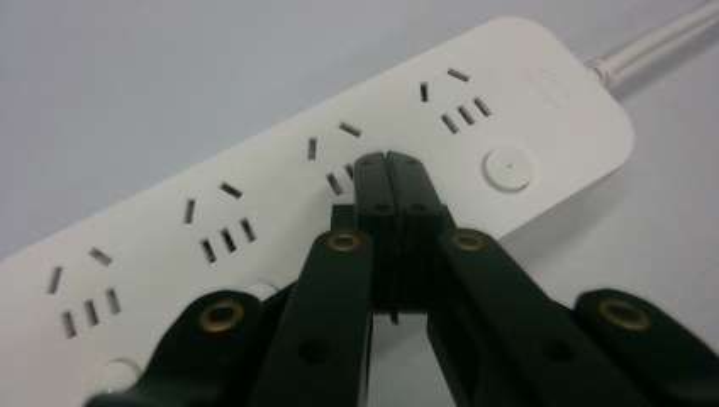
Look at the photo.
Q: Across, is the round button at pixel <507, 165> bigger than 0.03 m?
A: no
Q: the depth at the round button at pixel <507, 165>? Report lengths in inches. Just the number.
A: 4
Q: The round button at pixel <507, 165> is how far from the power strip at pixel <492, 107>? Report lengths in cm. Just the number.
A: 2
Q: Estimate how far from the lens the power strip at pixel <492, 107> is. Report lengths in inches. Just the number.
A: 5
